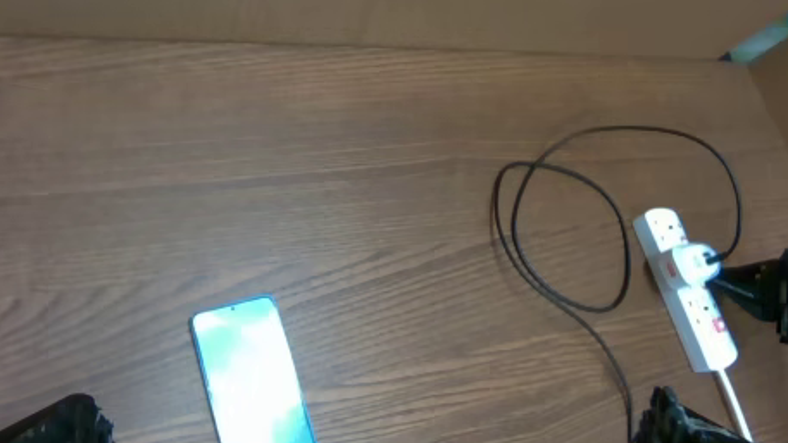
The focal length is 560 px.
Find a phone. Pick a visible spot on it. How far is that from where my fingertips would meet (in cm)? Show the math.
Where the fingertips would meet: pixel (375, 426), depth: about 9.5 cm
Phone: pixel (254, 393), depth: about 48.1 cm
Ahead = object depth - fingertip depth = 48.1 - 9.5 = 38.6 cm
Right of the fingertips: about -10.8 cm
Down from the fingertips: about 10.8 cm
Straight-line distance = sqrt(ahead^2 + right^2 + down^2) = sqrt(38.6^2 + (-10.8)^2 + 10.8^2) = 41.5 cm
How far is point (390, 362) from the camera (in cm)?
54.2
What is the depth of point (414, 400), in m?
0.54
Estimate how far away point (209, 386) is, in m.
0.47
